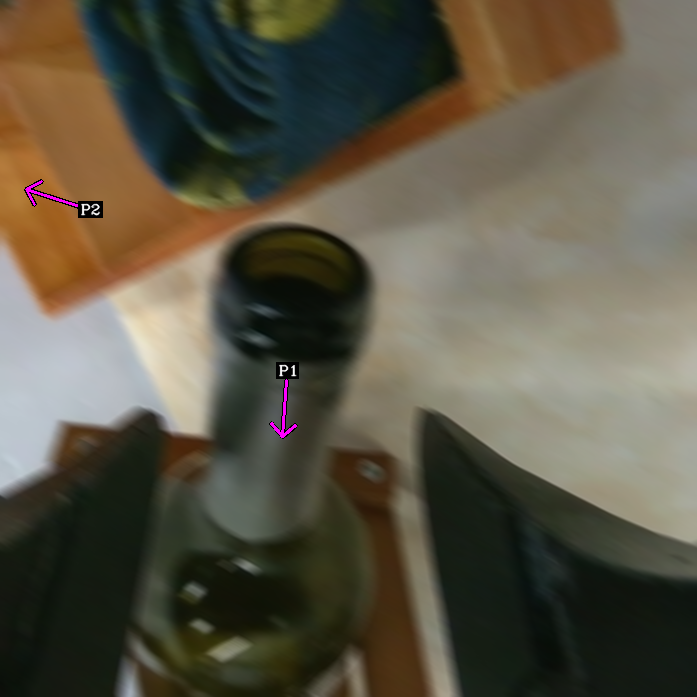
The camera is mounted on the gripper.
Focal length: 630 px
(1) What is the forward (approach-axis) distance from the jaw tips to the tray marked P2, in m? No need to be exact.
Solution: 0.17 m
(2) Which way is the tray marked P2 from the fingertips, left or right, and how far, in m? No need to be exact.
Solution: left 0.13 m
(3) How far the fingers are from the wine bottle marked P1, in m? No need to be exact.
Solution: 0.03 m
